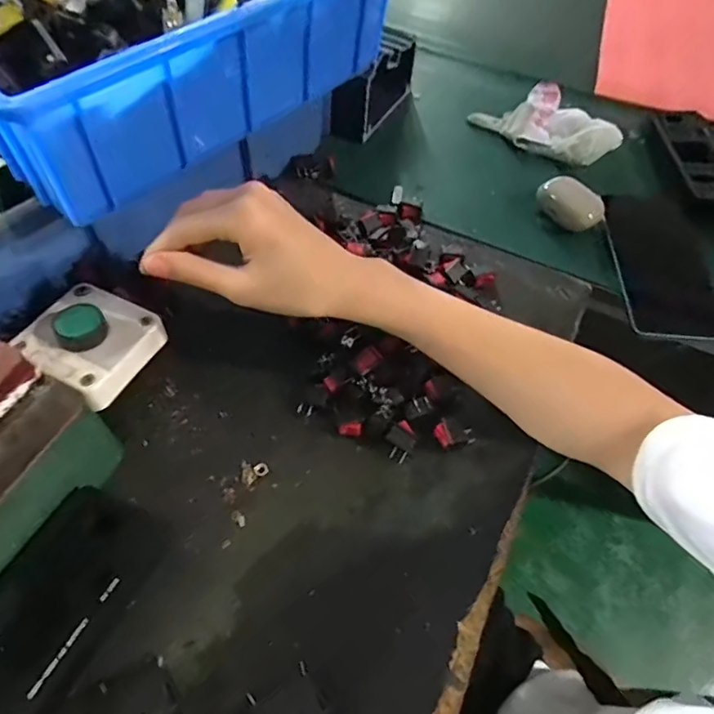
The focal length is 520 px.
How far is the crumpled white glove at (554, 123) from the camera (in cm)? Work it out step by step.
Edges: (467, 118), (622, 140)
Physical size ≈ 16.4 cm
Apparent size = √((622 − 467)² + (140 − 118)²) = 157 px
Distance from the camera = focal length × physical size / apparent size = 520 × 16.4 / 157 = 54.3 cm
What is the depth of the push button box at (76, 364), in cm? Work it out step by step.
Edges: (126, 299), (55, 378)
Physical size ≈ 6.6 cm
Apparent size = √((126 − 55)² + (378 − 299)²) = 106 px
Distance from the camera = focal length × physical size / apparent size = 520 × 6.6 / 106 = 32.4 cm
